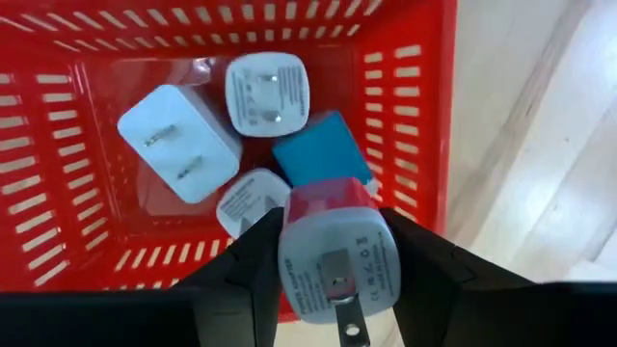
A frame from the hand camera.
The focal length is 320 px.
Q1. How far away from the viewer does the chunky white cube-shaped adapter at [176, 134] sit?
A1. 10.4 centimetres

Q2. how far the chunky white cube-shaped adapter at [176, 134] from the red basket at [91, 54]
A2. 6.2 centimetres

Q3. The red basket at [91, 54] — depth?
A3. 12.7 centimetres

